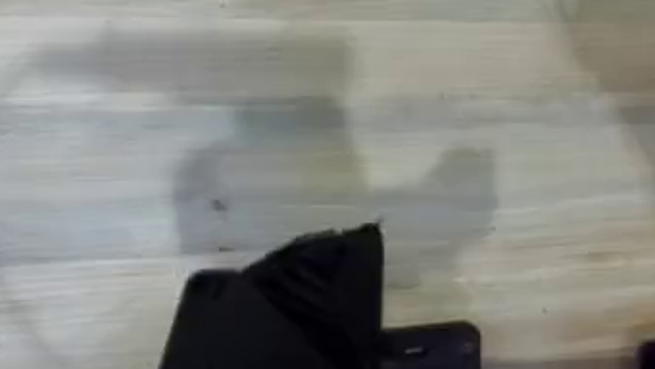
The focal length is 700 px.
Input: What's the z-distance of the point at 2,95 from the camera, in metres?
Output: Roughly 0.397 m.
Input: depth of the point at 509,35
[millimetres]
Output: It's 442 mm away.
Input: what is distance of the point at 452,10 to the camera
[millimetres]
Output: Depth: 433 mm.
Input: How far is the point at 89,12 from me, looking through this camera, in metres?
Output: It's roughly 0.398 m from the lens.
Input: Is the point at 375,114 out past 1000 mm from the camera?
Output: Nope
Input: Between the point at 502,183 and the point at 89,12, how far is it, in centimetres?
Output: Approximately 27.0 cm.
